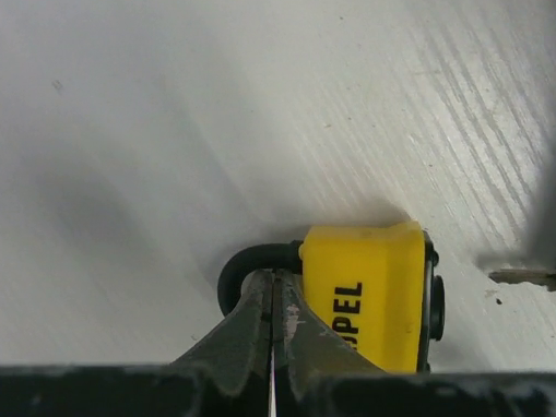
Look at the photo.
Give an estimate of the distance between the surface at (83, 226) and the surface at (54, 215).

It's about 0.011 m.

Camera-wise, the surface at (54, 215) or the surface at (335, 325), which is closer?

The surface at (335, 325) is in front.

The surface at (18, 191) and the surface at (378, 318): distance?

I get 0.126 m.

How far is the surface at (335, 325) away from the surface at (489, 243)?

Approximately 0.058 m.

